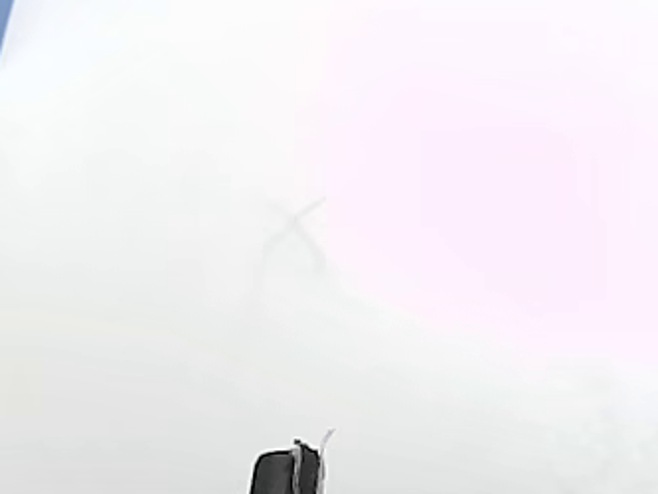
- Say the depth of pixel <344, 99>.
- 9.6 in
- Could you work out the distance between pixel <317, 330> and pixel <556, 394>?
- 1.6 in
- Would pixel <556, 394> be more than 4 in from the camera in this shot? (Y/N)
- Y
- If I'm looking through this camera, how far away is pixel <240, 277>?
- 9.0 in
